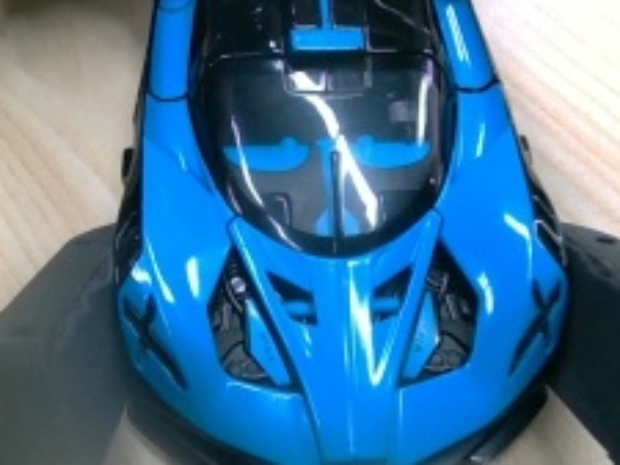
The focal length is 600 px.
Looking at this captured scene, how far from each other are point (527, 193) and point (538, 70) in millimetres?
69

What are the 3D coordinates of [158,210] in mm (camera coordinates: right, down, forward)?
(-20, -3, 79)

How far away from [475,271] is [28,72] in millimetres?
113

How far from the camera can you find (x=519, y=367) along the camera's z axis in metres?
0.076

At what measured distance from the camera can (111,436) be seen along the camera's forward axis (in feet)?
0.266

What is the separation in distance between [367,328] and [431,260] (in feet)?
0.041

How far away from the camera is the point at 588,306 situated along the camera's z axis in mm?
79

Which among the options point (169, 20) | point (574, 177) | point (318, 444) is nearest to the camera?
point (318, 444)

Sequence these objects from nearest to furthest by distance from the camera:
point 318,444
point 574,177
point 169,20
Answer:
1. point 318,444
2. point 169,20
3. point 574,177

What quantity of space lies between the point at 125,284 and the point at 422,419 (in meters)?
0.041

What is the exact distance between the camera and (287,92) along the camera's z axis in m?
0.083

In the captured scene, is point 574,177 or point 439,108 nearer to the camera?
point 439,108

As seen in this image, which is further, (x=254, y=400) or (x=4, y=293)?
(x=4, y=293)

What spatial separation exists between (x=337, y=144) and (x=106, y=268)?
0.116 ft

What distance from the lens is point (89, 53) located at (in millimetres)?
140

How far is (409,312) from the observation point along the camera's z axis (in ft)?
0.247

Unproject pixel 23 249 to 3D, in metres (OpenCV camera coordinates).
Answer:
(-0.055, 0.003, 0.113)

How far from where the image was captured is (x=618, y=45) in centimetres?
14.5

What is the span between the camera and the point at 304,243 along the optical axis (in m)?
0.077

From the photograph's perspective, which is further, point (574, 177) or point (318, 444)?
point (574, 177)

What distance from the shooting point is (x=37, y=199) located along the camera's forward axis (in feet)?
0.390

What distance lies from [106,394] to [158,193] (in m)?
0.027

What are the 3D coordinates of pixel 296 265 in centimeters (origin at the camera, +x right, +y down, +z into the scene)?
(-0.2, 0.4, 7.6)
